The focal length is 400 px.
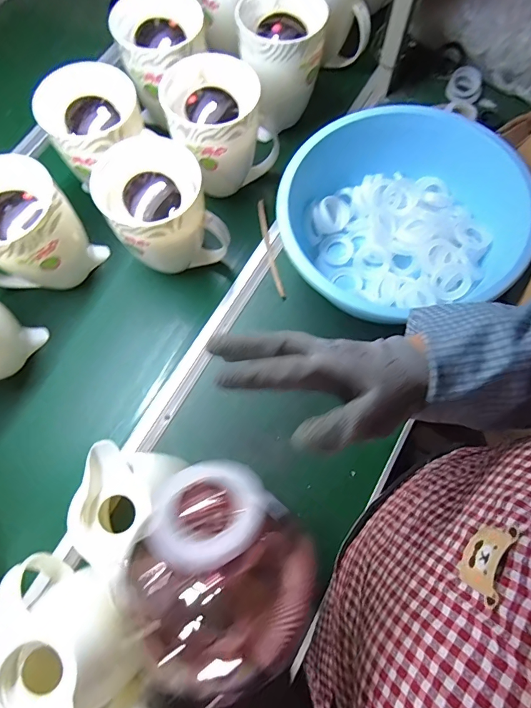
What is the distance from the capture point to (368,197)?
0.701 m

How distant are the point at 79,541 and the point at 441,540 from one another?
34.6 cm

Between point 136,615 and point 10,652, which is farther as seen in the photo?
point 10,652

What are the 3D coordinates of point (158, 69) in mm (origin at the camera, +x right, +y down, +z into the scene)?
(-178, -476, 675)

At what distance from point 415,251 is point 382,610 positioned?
1.714 ft

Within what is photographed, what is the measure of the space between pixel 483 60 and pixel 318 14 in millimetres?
396

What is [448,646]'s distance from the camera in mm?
226

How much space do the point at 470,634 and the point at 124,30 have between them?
0.900m

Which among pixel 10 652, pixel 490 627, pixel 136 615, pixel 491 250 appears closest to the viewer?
pixel 490 627

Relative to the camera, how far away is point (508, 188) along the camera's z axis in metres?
0.612

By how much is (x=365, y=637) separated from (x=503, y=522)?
0.126 meters

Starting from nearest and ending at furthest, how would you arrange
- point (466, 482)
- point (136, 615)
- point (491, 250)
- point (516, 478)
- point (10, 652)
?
point (136, 615) → point (516, 478) → point (466, 482) → point (10, 652) → point (491, 250)

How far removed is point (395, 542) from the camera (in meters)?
0.348

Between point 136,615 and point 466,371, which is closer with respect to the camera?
point 136,615

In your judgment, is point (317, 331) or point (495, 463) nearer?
point (495, 463)

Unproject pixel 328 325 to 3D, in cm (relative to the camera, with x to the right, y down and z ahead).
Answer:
(11.1, -5.0, 70.8)

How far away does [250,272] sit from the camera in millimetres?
721

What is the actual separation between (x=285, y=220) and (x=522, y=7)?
2.262ft

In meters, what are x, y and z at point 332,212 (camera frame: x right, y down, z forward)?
(0.123, -0.258, 0.737)

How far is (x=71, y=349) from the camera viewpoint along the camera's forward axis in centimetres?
71.4

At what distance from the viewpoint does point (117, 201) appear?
23.14 inches

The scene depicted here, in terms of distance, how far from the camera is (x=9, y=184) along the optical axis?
59.1cm

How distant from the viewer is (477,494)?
0.301 m
